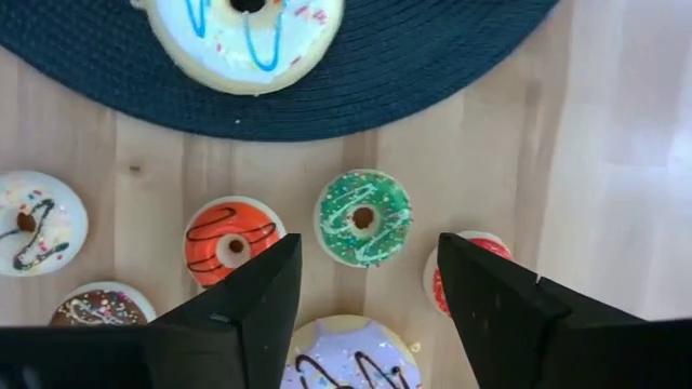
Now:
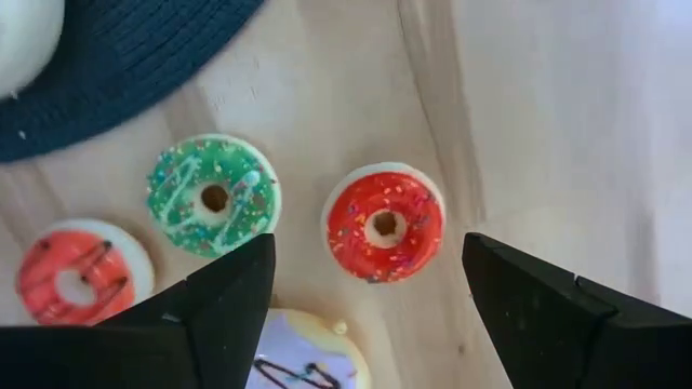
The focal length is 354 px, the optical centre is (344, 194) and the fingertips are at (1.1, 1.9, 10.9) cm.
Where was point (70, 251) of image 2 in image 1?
[251, 221]
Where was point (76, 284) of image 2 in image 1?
[230, 249]
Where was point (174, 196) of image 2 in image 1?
[345, 207]
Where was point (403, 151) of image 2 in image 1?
[493, 227]
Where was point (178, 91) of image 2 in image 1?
[362, 133]
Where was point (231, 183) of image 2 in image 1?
[389, 212]
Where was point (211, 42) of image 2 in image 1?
[401, 110]
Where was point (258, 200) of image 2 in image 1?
[402, 231]
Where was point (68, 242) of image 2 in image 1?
[248, 214]
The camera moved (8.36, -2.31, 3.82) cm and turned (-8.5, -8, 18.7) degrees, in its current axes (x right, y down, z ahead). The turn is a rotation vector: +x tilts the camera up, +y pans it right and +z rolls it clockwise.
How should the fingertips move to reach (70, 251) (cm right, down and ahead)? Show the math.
Same point in image 1: (251, 221)
Lens distortion: small
With the camera's turn undone = (251, 221) rotated by (8.5, 8, -18.7) degrees = (307, 189)
Disparity in x = 307 - 70 = 237 px
Pixels from centre = 307 - 344 = -37 px
Depth = (focal length * move right - pixels from centre * move ahead) / disparity = (354 * 8.36 - (-37) * 3.82) / 237 = (2959.44 - (-141.34)) / 237 = 3100.78 / 237 = 13.1 cm
Right of the camera ~ -10.3 cm
Down from the camera ~ 2.1 cm
From the fingertips = (right, down, depth) - fingertips = (-10.3, 2.1, 13.1) - (1.1, 1.9, 10.9) = (-11.4, 0.2, 2.2) cm
Would closing now pinch that exact spot? no
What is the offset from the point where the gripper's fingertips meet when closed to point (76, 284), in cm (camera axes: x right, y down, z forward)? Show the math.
Same point in image 1: (230, 249)
Lens distortion: small
With the camera's turn undone = (230, 249) rotated by (8.5, 8, -18.7) degrees = (297, 220)
Disparity in x = 297 - 76 = 221 px
Pixels from centre = 297 - 344 = -47 px
Depth = (focal length * move right - pixels from centre * move ahead) / disparity = (354 * 8.36 - (-47) * 3.82) / 221 = (2959.44 - (-179.54)) / 221 = 3138.98 / 221 = 14.2 cm
Right of the camera ~ -10.9 cm
Down from the camera ~ 3.7 cm
From the fingertips = (right, down, depth) - fingertips = (-10.9, 3.7, 14.2) - (1.1, 1.9, 10.9) = (-12.0, 1.8, 3.3) cm
Would closing now pinch that exact spot? no
